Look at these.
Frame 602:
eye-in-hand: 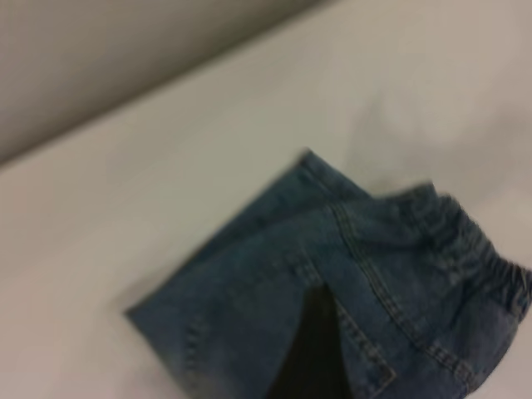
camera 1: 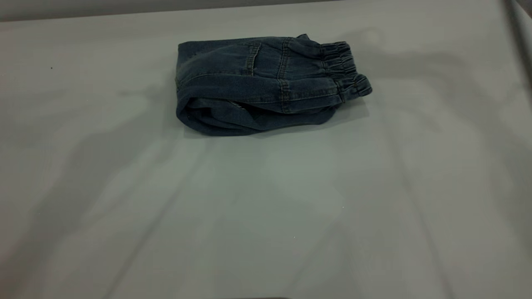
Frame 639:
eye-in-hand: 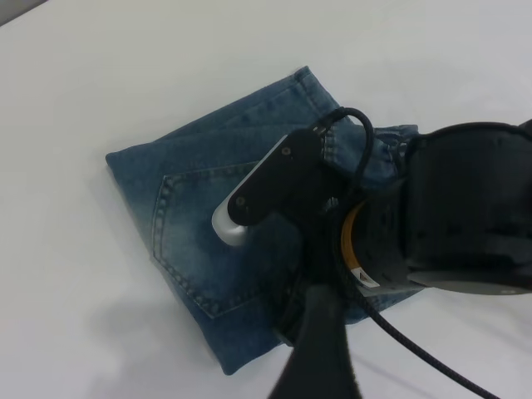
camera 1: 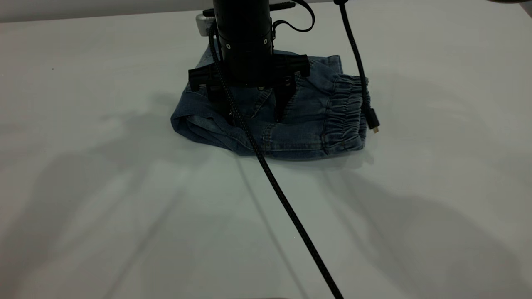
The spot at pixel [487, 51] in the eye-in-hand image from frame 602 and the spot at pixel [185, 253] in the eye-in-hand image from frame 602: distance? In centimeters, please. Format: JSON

{"estimate_cm": 40}

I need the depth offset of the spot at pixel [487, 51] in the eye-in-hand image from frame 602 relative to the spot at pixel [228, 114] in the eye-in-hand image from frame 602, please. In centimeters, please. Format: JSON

{"estimate_cm": 8}

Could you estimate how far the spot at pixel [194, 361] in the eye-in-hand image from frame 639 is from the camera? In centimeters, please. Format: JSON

{"estimate_cm": 38}

